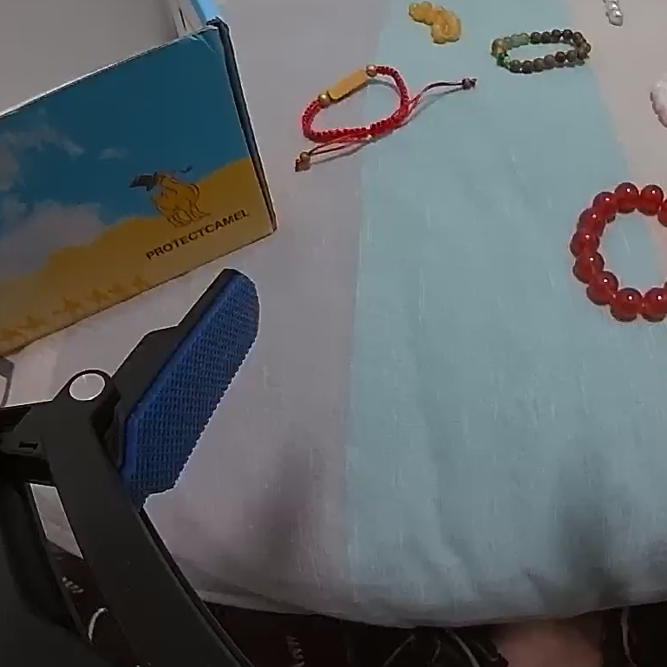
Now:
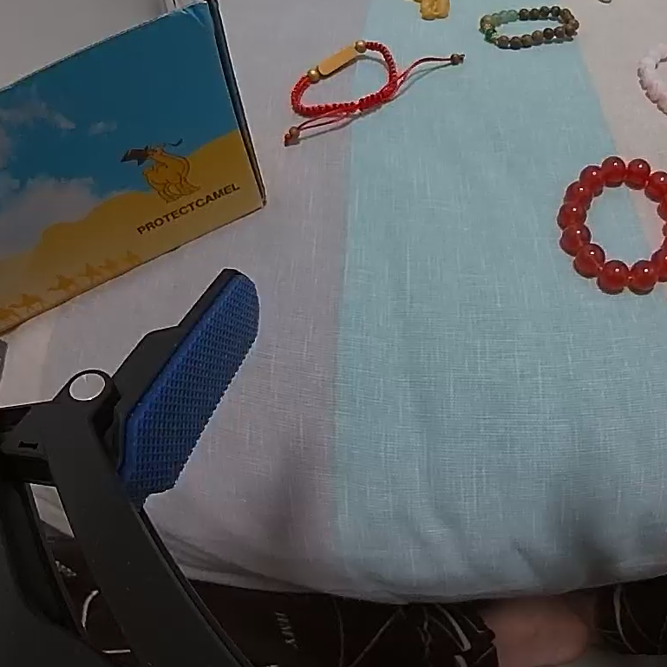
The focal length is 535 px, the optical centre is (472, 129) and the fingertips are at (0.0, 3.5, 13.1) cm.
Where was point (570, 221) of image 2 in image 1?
[583, 248]
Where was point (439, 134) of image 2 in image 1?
[451, 160]
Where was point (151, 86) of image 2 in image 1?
[161, 113]
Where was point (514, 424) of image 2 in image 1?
[527, 457]
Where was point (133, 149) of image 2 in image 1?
[142, 175]
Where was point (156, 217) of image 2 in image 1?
[165, 242]
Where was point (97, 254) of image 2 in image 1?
[105, 278]
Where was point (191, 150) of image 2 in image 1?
[200, 176]
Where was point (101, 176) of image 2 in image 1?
[110, 201]
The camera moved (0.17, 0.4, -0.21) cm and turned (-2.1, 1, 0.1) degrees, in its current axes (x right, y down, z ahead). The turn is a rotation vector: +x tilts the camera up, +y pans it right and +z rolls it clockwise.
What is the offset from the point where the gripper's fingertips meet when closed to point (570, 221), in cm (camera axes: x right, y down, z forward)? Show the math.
Match in image 1: (583, 248)
Lens distortion: small
Without the rotation = (583, 248) rotated by (2.1, -1, -0.1) degrees = (573, 227)
Disparity in y = 227 - 221 = 6 px, too small to triangulate
Depth by eye: about 24.9 cm
Right of the camera = (x - centre x) * depth / focal length = (570 - 472) * 24.9 / 535 = 4.6 cm
Down from the camera = (y - centre y) * depth / focal length = (221 - 129) * 24.9 / 535 = 4.3 cm
Offset = (right, down, depth) - fingertips = (4.6, 4.3, 24.9) - (0.0, 3.5, 13.1) = (4.6, 0.8, 11.8) cm
Between the fingers? no
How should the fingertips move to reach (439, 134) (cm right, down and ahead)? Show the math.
Match in image 1: (451, 160)
Lens distortion: small
Without the rotation = (451, 160) rotated by (2.1, -1, -0.1) degrees = (442, 140)
Disparity in y = 140 - 134 = 6 px, too small to triangulate
Depth by eye: about 29.0 cm
Right of the camera = (x - centre x) * depth / focal length = (439 - 472) * 29.0 / 535 = -1.8 cm
Down from the camera = (y - centre y) * depth / focal length = (134 - 129) * 29.0 / 535 = 0.3 cm
Offset = (right, down, depth) - fingertips = (-1.8, 0.3, 29.0) - (0.0, 3.5, 13.1) = (-1.8, -3.2, 15.9) cm
Between the fingers? no
